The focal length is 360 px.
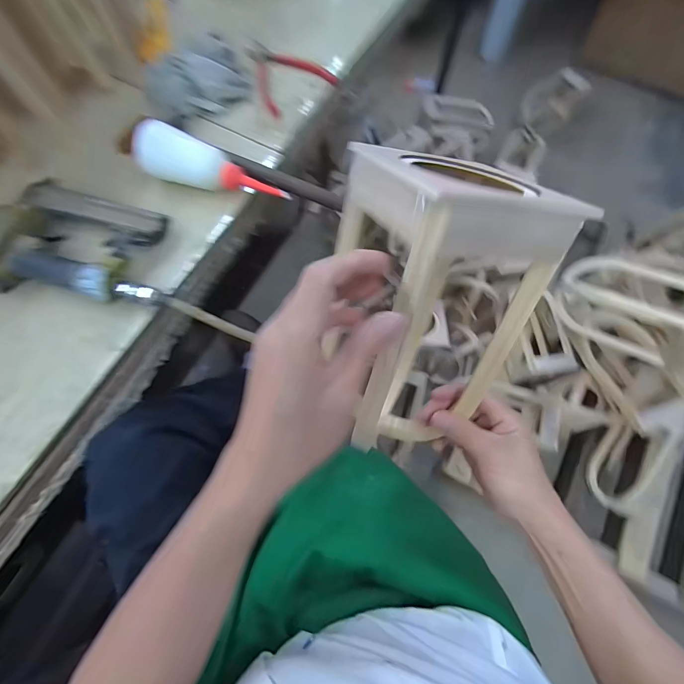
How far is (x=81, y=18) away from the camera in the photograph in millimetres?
446

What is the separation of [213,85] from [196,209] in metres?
0.172

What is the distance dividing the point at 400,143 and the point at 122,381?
3.823ft

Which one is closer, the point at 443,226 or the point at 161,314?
the point at 443,226

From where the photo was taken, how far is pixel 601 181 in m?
1.548

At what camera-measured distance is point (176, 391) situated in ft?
1.684

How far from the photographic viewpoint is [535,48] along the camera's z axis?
178.9 cm

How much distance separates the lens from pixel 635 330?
738mm

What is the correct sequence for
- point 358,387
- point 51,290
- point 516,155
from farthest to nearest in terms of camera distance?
point 516,155
point 51,290
point 358,387

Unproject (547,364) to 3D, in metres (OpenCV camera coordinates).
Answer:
(0.578, 0.064, 1.011)

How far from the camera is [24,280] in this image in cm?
43.5

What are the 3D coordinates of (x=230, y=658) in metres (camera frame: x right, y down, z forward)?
(-0.093, 0.265, 0.301)

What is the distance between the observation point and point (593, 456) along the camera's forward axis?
0.909 meters

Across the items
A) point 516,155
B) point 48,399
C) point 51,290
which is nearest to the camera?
point 48,399

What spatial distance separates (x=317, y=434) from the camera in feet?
0.605

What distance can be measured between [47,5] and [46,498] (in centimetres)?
57.1

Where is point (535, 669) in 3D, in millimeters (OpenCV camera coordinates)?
(143, 242, 264)

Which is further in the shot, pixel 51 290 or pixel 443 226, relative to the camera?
pixel 51 290

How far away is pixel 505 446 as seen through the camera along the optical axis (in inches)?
11.93

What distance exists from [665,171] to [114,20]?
1.885m

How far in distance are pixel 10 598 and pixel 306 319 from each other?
41.81 inches

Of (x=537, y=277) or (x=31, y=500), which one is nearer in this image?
(x=537, y=277)

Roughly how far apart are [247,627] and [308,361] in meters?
0.284
